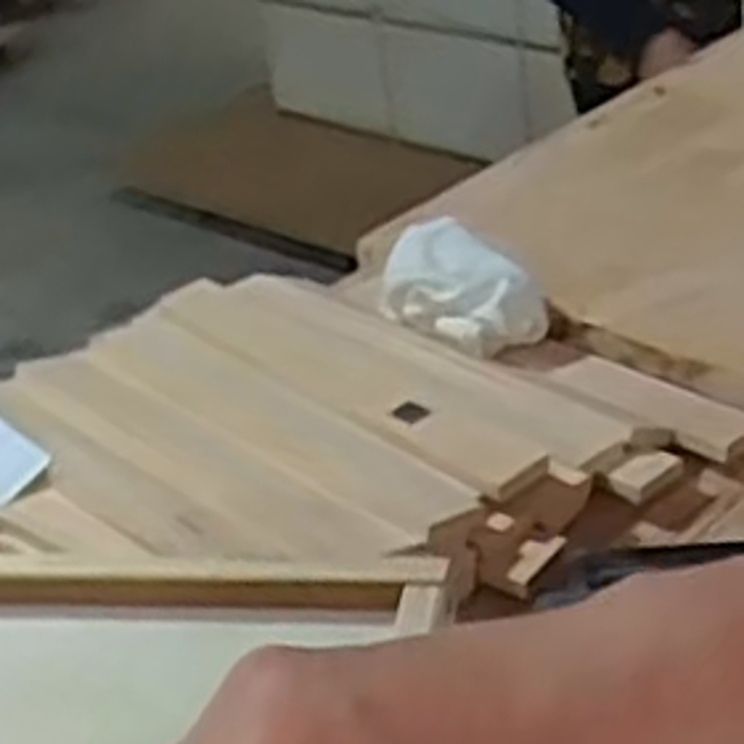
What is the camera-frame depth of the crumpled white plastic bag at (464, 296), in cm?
105.8
